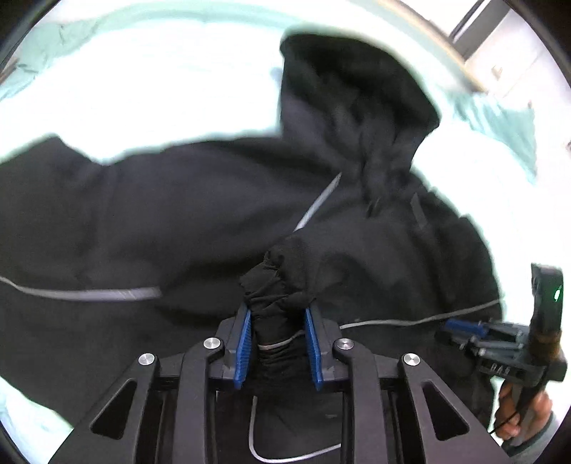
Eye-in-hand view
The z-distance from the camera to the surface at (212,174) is 15.3 centimetres.
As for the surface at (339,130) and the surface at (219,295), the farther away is the surface at (339,130).
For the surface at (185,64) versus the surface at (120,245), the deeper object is the surface at (185,64).
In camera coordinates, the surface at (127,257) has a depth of 12.0 centimetres.
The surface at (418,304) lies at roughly 16.2 centimetres from the camera.
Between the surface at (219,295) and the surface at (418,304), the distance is 16.7 centimetres.
